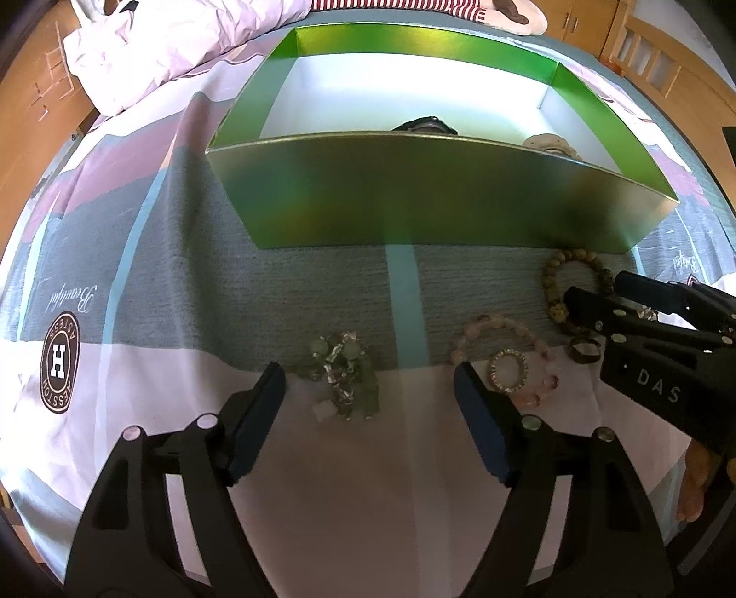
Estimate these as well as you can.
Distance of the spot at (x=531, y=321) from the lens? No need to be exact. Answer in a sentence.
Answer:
The estimated depth of the spot at (x=531, y=321) from the camera is 13cm.
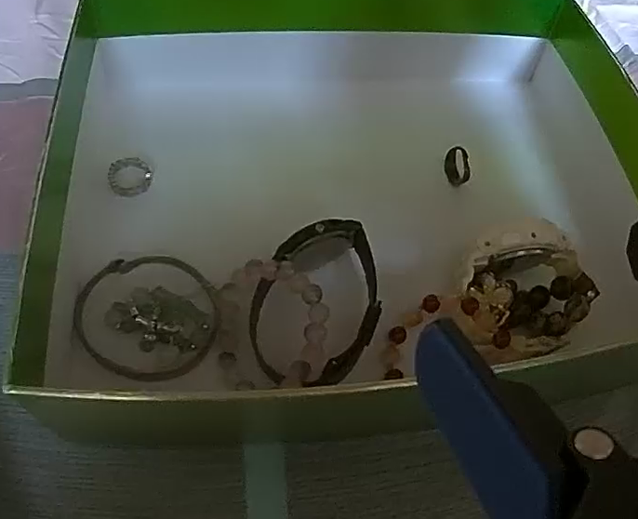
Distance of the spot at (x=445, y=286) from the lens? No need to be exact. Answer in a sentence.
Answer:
The estimated depth of the spot at (x=445, y=286) from the camera is 27cm.
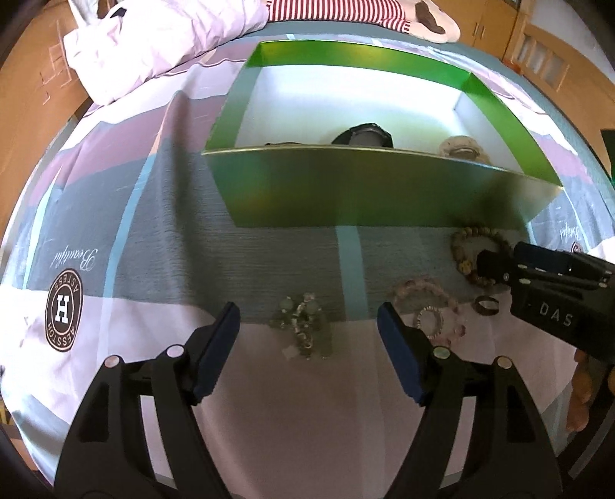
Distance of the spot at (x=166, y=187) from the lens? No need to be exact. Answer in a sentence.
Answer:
The estimated depth of the spot at (x=166, y=187) from the camera is 16cm.
